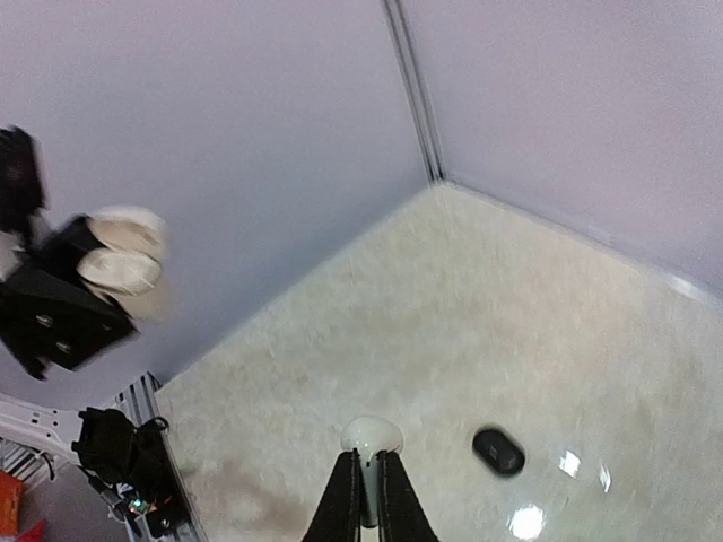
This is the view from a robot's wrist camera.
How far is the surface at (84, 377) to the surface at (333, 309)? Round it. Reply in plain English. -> 48 cm or so.
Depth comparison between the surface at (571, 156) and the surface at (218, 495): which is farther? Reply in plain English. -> The surface at (571, 156) is further away.
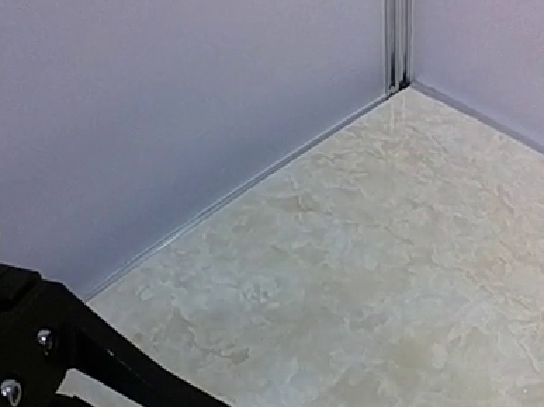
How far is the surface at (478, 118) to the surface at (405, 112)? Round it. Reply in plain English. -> 11 cm or so.
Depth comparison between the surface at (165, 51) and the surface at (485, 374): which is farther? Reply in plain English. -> The surface at (165, 51) is further away.
